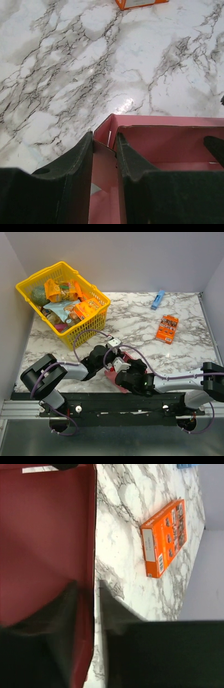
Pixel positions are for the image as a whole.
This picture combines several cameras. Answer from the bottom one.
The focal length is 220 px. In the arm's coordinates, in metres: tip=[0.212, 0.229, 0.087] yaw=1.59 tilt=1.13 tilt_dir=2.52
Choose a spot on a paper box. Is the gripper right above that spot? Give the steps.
Paper box: pixel (40, 533)
Spot straight below the gripper: (87, 585)
Gap right in the image ≈ -0.011 m
Gap up in the image ≈ 0.036 m
Image right, in the arm's axes = (cos(yaw), sin(yaw)) = (cos(1.59), sin(1.59)) = (-0.019, 1.000)
Image up, in the arm's axes = (-sin(yaw), cos(yaw)) = (-1.000, -0.019)
Move = gap right × image right + gap up × image up = -0.011 × (-0.019, 1.000) + 0.036 × (-1.000, -0.019) = (-0.036, -0.012) m
New position = tip + move = (0.212, 0.229) + (-0.036, -0.012) = (0.176, 0.217) m
Distance to move = √((-0.036)² + (-0.012)²) = 0.038 m
Lined up (within 0.02 m)? 0.038 ≥ 0.02, so no
